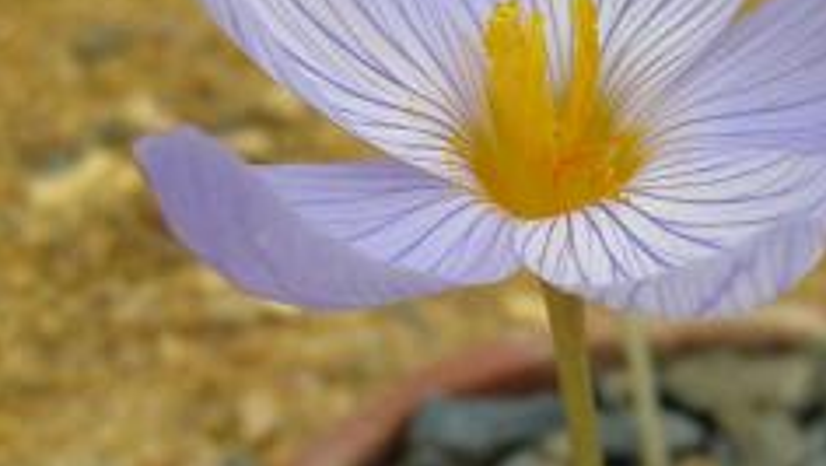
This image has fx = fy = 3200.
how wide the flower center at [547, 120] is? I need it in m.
~0.012 m.
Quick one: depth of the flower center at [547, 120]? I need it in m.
~0.241 m.
